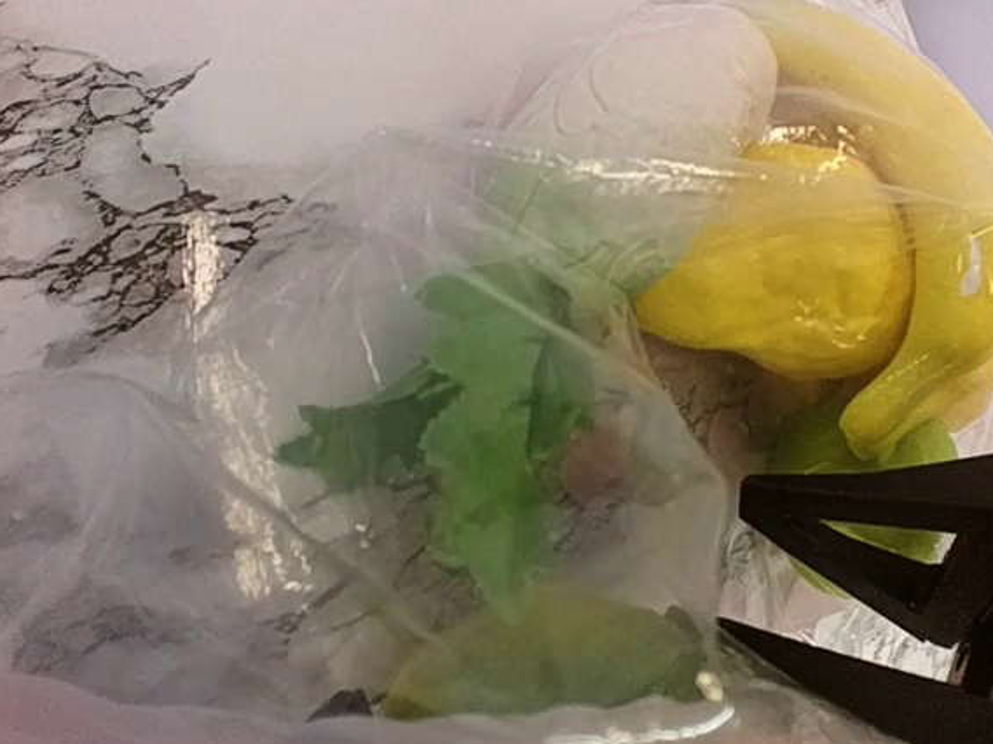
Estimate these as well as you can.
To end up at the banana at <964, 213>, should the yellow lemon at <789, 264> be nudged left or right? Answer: right
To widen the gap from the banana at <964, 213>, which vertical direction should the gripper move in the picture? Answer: down
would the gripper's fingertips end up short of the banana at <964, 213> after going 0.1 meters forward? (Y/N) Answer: N
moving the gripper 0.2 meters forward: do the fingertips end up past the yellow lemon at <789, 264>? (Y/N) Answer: Y
